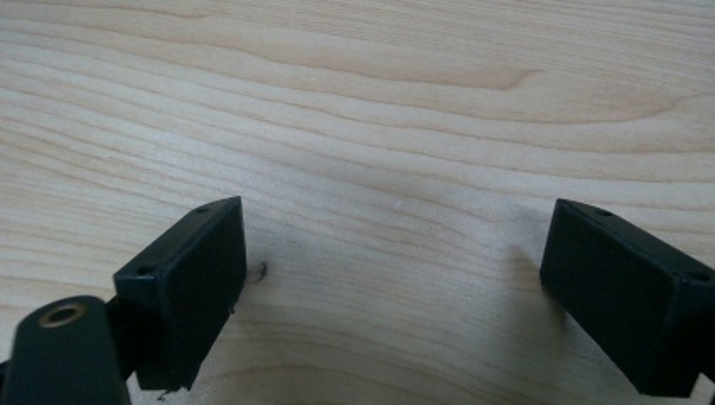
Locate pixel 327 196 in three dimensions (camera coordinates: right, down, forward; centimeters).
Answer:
(-0.9, -0.2, 11.6)

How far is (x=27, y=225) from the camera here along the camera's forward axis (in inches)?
4.37

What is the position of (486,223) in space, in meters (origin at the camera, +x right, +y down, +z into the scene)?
(0.040, 0.007, 0.113)

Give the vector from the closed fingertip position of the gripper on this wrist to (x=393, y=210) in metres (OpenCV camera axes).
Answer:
(0.003, -0.004, 0.002)

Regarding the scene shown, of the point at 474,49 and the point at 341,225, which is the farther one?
the point at 474,49

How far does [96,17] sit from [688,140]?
235 mm

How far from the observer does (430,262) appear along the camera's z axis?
107 mm

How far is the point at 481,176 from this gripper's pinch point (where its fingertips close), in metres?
0.04

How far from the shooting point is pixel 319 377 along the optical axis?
94 mm

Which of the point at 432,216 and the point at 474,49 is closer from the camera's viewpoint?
the point at 432,216

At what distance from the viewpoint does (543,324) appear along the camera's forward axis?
3.93 inches

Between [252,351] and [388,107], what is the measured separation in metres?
0.09

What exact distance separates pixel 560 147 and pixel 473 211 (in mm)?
41

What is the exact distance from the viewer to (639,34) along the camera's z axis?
0.15m

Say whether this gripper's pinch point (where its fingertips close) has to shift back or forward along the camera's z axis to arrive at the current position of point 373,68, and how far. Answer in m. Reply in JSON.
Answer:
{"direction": "forward", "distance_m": 0.029}

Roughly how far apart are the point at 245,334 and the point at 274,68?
3.84 inches

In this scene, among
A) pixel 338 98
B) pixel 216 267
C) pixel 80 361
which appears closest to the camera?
pixel 80 361

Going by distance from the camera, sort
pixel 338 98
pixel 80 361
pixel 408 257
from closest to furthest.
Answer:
pixel 80 361 < pixel 408 257 < pixel 338 98

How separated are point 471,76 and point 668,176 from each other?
74 millimetres

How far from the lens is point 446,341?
9.8 centimetres

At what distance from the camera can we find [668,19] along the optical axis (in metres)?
0.15

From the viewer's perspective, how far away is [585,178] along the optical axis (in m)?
0.12

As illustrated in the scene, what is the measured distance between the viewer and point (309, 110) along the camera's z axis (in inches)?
5.20

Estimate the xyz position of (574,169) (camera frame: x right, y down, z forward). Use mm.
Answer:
(72, -11, 121)

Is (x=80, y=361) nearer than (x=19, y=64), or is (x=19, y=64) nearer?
(x=80, y=361)

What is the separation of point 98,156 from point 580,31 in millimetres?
191

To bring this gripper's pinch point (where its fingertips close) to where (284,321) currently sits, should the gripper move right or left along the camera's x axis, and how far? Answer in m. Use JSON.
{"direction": "left", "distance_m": 0.029}
